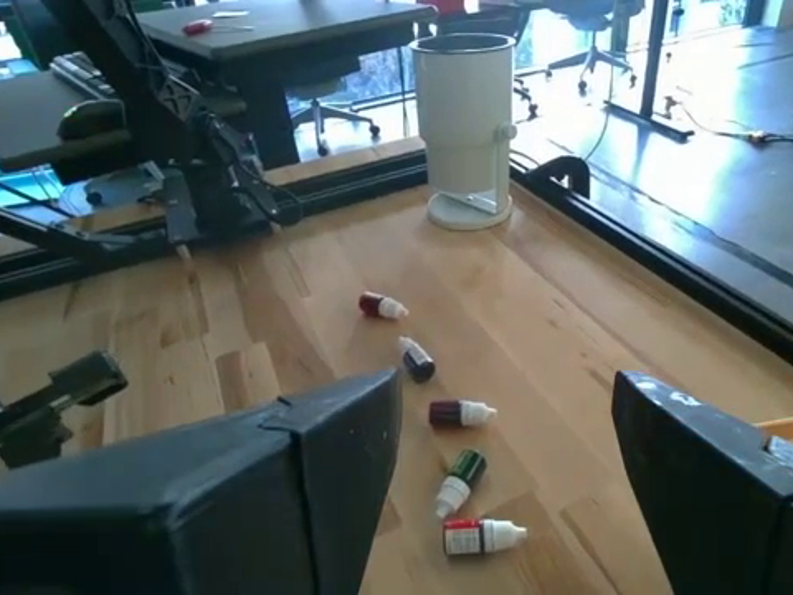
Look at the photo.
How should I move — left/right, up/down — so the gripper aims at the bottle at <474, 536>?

I'd say 5 millimetres left and 179 millimetres down.

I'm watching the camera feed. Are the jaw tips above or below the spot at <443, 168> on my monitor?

In the picture, the jaw tips are below the spot at <443, 168>.

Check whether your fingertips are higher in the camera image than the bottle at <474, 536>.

Yes.

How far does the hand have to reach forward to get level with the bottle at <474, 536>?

Roughly 142 millimetres ahead of the tips.

